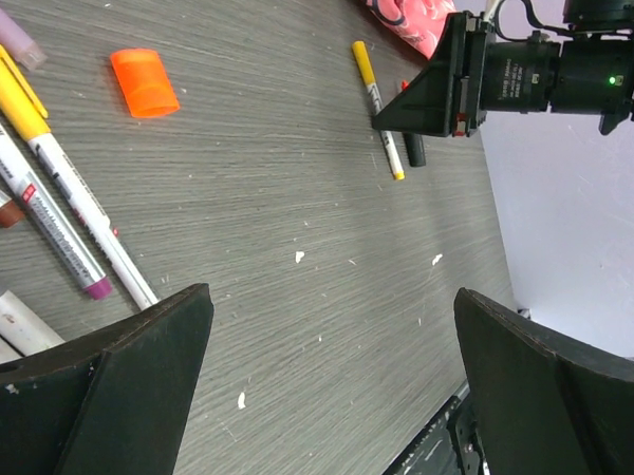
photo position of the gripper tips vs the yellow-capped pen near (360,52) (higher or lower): Lower.
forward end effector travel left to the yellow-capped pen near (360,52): 33 centimetres.
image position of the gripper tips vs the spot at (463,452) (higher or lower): Higher.
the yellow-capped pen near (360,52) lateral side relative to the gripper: Right.
